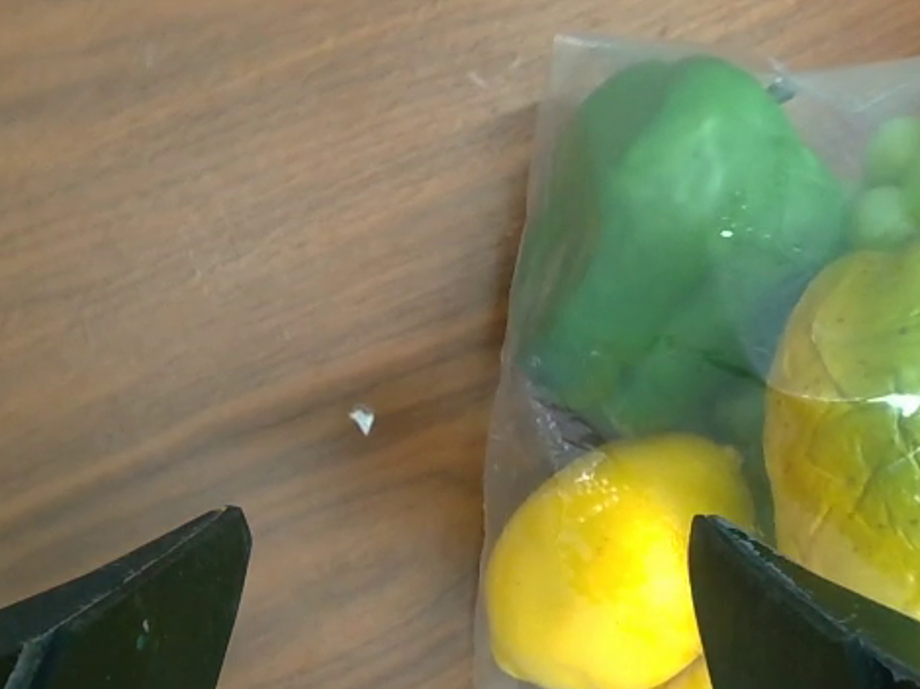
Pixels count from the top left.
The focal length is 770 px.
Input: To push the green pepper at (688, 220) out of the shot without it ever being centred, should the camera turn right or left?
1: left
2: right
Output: 1
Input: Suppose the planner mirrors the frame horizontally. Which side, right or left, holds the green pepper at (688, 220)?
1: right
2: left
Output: 2
